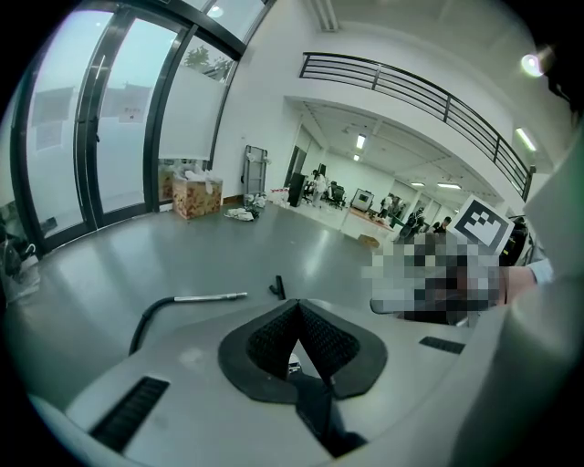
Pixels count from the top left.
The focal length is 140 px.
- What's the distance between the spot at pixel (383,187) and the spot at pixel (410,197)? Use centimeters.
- 180.9 centimeters
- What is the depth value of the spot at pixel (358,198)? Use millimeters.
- 3011 millimeters
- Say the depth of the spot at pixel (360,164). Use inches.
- 237.2 inches
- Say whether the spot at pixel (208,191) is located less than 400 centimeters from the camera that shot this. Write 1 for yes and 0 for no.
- 1
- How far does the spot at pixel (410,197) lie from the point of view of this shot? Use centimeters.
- 613.1 centimeters
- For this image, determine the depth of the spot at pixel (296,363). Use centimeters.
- 58.4 centimeters
